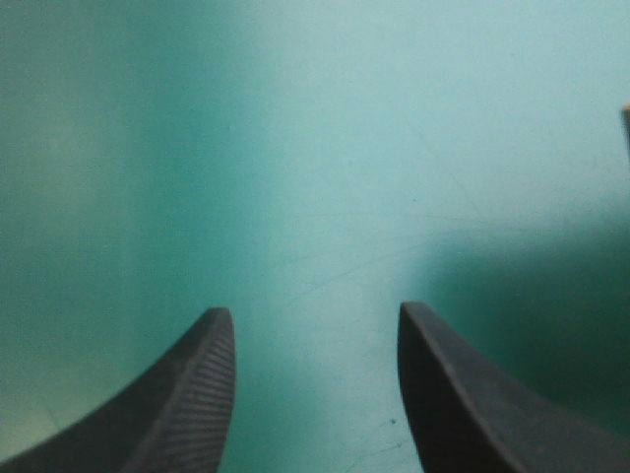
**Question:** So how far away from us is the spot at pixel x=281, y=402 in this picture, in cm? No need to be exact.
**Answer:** 28cm.

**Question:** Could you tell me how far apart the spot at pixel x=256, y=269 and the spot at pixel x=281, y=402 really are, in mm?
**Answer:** 80mm.

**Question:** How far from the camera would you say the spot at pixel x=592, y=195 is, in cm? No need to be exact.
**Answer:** 34cm.

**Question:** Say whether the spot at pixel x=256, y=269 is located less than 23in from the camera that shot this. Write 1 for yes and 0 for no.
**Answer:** 1

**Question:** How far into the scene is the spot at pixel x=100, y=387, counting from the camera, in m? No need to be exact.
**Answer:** 0.28m.

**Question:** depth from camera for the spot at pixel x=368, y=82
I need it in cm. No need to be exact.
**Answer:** 36cm.

